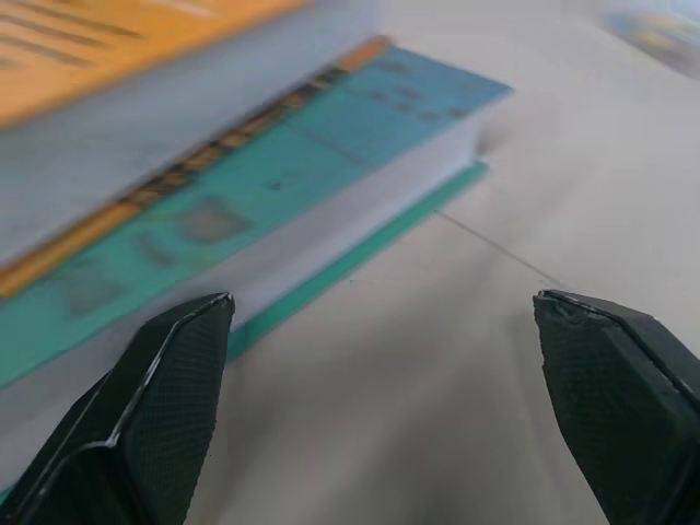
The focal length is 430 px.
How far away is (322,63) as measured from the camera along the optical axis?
0.148 m

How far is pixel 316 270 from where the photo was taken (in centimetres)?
12.7

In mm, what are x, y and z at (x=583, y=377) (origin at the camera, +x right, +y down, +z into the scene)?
(44, 21, 78)

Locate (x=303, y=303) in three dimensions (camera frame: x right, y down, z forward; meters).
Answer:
(-0.011, 0.011, 0.120)

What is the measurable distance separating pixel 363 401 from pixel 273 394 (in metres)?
0.021

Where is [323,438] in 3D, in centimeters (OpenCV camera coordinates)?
(-0.5, 3.9, 9.5)

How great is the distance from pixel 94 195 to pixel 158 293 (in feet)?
0.118

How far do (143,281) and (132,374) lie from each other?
0.027 metres

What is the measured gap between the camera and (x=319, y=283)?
125 mm

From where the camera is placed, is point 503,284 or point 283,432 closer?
point 283,432

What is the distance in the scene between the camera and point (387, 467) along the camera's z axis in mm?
90

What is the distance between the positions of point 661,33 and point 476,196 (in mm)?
209

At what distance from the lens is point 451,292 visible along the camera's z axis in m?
0.124

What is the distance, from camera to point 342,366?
4.23 inches

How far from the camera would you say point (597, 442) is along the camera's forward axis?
0.073 meters

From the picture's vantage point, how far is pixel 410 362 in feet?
0.354

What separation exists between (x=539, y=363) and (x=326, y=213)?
0.065 m

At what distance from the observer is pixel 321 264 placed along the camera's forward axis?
0.416ft

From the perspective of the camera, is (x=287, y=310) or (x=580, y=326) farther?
(x=287, y=310)

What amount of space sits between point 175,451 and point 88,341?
26mm

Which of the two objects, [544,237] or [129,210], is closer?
[129,210]
